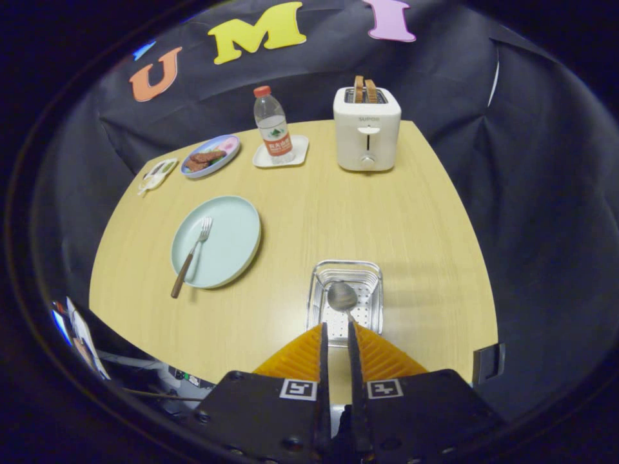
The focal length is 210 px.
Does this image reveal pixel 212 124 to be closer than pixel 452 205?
No

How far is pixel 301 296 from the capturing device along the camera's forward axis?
304mm

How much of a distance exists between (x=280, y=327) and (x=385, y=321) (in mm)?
155

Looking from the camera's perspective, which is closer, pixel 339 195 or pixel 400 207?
pixel 400 207

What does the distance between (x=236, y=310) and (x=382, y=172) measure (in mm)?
427

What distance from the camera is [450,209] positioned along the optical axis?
34.2 centimetres

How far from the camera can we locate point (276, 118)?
14.34 inches

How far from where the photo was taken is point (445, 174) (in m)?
0.393

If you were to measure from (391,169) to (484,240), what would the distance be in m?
0.610

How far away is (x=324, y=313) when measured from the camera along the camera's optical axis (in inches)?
10.95

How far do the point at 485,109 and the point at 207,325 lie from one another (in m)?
1.119

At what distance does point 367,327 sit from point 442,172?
0.420 meters

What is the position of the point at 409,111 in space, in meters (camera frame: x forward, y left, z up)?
(0.586, -0.350, 0.528)

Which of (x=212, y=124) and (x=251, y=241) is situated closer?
(x=251, y=241)

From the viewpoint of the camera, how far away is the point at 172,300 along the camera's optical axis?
326mm

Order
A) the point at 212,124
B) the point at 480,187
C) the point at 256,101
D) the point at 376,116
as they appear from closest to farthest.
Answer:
the point at 376,116
the point at 256,101
the point at 480,187
the point at 212,124

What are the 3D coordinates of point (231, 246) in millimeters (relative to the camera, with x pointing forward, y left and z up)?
(373, 149, -30)

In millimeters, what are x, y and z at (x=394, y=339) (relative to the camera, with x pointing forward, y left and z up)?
(238, -114, -175)

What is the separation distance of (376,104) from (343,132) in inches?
3.53

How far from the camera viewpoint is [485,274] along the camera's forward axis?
0.843 ft

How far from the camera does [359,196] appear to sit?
0.396m

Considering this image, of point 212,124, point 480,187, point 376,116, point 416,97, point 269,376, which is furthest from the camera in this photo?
point 212,124

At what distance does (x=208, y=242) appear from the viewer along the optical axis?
0.388m
